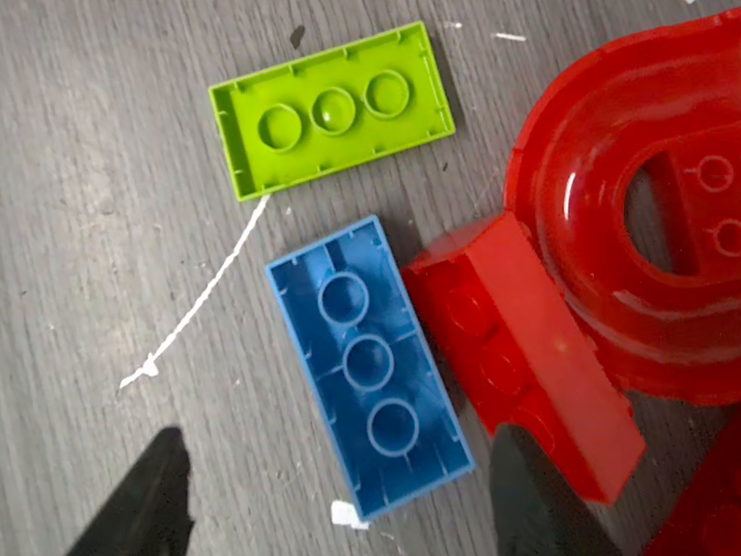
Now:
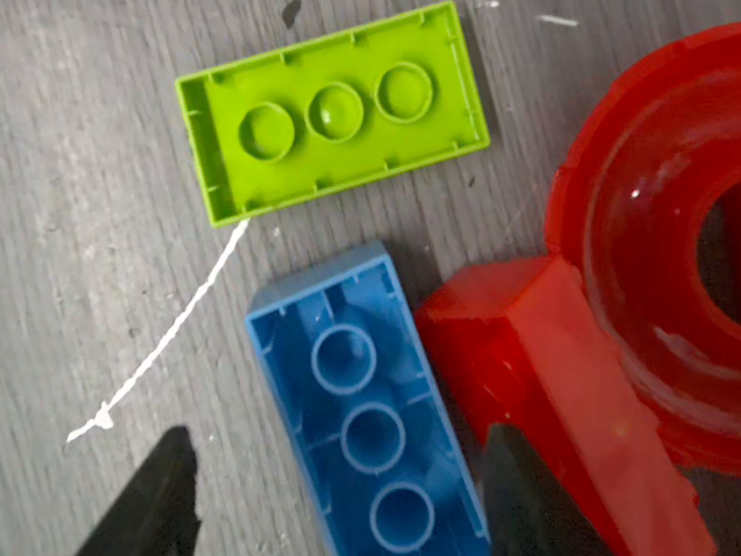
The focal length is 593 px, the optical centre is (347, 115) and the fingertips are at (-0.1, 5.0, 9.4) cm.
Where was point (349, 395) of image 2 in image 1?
[348, 328]
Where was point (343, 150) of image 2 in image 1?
[340, 140]
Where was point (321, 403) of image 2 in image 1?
[327, 342]
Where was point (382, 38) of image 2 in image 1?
[369, 52]
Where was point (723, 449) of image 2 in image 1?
[655, 374]
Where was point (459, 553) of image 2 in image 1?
[440, 458]
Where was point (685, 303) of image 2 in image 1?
[615, 252]
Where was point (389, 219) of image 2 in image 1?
[379, 198]
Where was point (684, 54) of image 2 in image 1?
[606, 56]
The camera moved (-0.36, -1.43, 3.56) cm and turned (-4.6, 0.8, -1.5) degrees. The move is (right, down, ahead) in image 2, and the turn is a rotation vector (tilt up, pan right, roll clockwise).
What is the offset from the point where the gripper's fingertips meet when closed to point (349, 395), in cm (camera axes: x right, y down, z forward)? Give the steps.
Match in image 1: (348, 328)
Lens distortion: small
Without the rotation = (348, 328) rotated by (4.6, -0.8, 1.5) degrees = (335, 276)
Shift in y = 276 - 395 = -119 px
Pixels from centre = 276 - 115 = 161 px
Depth = (focal length * move down - pixels from centre * move ahead) / shift = (593 * (-1.43) - 161 * 3.56) / (-119) = (-847.99 - 573.16) / (-119) = -1421.15 / (-119) = 11.9 cm
Right of the camera ≈ 0.0 cm
Down from the camera ≈ 5.3 cm
Offset = (right, down, depth) - fingertips = (0.0, 5.3, 11.9) - (-0.1, 5.0, 9.4) = (0.1, 0.3, 2.5) cm
If I closed now, would that point be between the fingertips? no
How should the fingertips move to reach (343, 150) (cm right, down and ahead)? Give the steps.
Match in image 1: (340, 140)
Lens distortion: small
Without the rotation = (340, 140) rotated by (4.6, -0.8, 1.5) degrees = (332, 92)
Shift in y = 92 - 150 = -58 px
Pixels from centre = 92 - 115 = -23 px
Depth = (focal length * move down - pixels from centre * move ahead) / shift = (593 * (-1.43) - (-23) * 3.56) / (-58) = (-847.99 - (-81.88)) / (-58) = -766.11 / (-58) = 13.2 cm
Right of the camera = (x - centre x) * depth / focal length = (343 - 347) * 13.2 / 593 = -0.1 cm
Down from the camera = (y - centre y) * depth / focal length = (150 - 115) * 13.2 / 593 = 0.8 cm
Offset = (right, down, depth) - fingertips = (-0.1, 0.8, 13.2) - (-0.1, 5.0, 9.4) = (0.0, -4.2, 3.8) cm
If I closed now, would that point be between the fingertips? no
